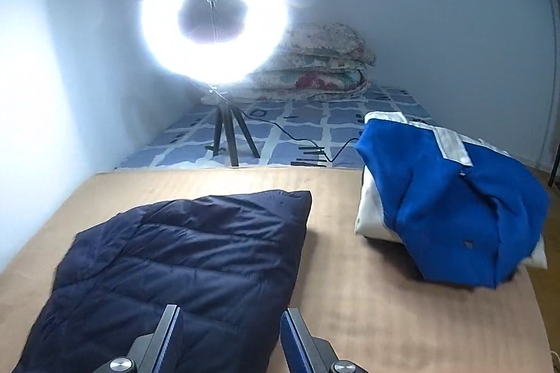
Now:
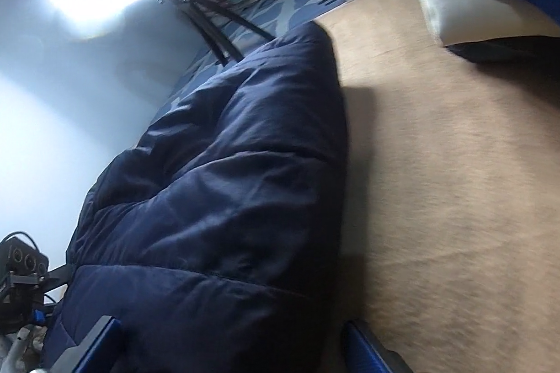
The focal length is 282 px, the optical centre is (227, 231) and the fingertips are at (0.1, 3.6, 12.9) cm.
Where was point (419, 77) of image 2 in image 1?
[340, 237]
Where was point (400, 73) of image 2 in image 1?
[332, 231]
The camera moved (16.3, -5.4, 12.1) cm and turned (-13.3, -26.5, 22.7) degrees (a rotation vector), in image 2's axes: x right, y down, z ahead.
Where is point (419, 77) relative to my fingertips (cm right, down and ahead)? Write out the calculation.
Same point in image 1: (340, 237)
Lens distortion: too large to triangulate
Estimated depth ≈ 14.4 cm
Right of the camera ≈ 13.8 cm
Down from the camera ≈ -11.1 cm
Offset = (right, down, depth) - fingertips = (13.8, -11.1, 14.4) - (0.1, 3.6, 12.9) = (13.7, -14.7, 1.5) cm
Would closing now pinch that exact spot? no
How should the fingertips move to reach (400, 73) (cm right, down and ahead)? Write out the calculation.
Same point in image 1: (332, 231)
Lens distortion: too large to triangulate
Estimated depth ≈ 16.1 cm
Right of the camera ≈ 13.3 cm
Down from the camera ≈ -12.2 cm
Offset = (right, down, depth) - fingertips = (13.3, -12.2, 16.1) - (0.1, 3.6, 12.9) = (13.2, -15.8, 3.2) cm
Would closing now pinch that exact spot? no
